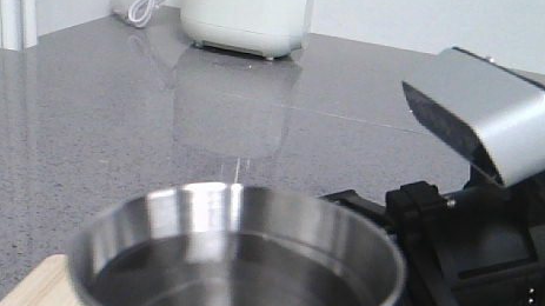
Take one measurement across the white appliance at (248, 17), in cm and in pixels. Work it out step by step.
Physical span ≈ 20.8 cm
Edge pixels: (181, 17), (310, 17)
Span in the image = 310 − 181 = 129 px
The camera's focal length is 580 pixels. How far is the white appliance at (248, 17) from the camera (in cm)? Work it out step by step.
Depth = focal length × physical span ÷ span in the image = 580 × 20.8 ÷ 129 = 93.5 cm
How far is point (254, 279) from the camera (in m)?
0.105
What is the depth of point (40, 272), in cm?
31.7
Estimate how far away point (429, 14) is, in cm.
117.5
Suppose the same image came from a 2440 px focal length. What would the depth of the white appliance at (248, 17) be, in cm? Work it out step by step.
Depth = focal length × physical span ÷ span in the image = 2440 × 20.8 ÷ 129 = 393.4 cm
